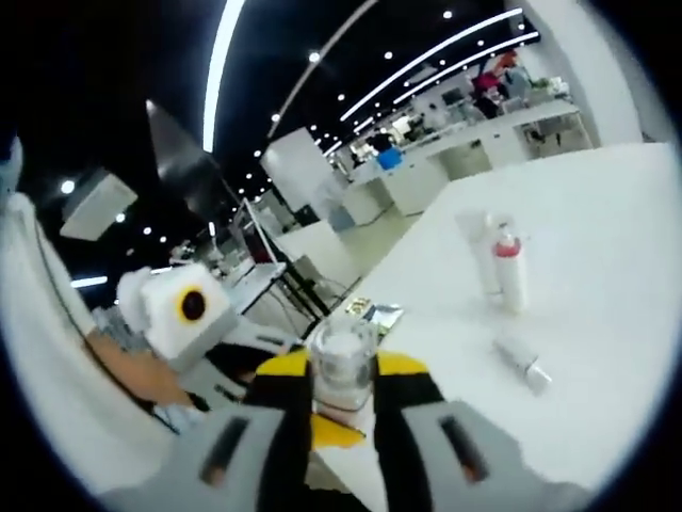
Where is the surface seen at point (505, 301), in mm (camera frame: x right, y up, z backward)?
(270, -80, -291)

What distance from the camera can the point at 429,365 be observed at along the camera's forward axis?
323 mm

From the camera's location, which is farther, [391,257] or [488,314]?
[391,257]

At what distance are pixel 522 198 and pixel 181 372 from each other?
83.2cm

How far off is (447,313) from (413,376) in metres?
0.371

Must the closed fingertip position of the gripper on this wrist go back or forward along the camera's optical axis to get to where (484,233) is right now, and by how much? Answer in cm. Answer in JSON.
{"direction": "forward", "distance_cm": 14.2}

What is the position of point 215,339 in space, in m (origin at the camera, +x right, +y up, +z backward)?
(-0.104, -0.071, -0.153)

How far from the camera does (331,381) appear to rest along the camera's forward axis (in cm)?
9.2

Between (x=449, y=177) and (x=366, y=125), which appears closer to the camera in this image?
(x=449, y=177)

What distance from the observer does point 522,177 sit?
599mm

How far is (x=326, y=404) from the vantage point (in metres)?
0.094

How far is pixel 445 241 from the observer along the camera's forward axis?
0.620 metres

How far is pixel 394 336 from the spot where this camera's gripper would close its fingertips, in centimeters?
34.3

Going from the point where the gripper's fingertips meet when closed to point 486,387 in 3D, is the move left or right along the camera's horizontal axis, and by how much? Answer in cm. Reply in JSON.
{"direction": "right", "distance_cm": 19.2}

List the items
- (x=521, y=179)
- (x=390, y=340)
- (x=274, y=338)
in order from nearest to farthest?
(x=274, y=338)
(x=390, y=340)
(x=521, y=179)

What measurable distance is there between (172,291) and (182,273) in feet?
0.061

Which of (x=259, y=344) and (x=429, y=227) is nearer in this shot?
(x=259, y=344)

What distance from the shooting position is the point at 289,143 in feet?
14.636

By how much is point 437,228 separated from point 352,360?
0.715 meters

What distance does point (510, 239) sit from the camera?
9.40 inches

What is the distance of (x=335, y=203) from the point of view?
442.2 centimetres

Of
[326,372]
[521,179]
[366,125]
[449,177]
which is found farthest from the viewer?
[366,125]

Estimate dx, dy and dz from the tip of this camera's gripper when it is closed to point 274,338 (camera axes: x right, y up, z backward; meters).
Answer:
(-0.070, -0.018, -0.048)

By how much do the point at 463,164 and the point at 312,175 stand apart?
3.084 metres

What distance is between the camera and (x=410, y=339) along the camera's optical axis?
400 mm

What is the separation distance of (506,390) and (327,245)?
2.103 m

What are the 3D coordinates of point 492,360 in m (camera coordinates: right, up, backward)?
(0.228, -0.162, -0.252)
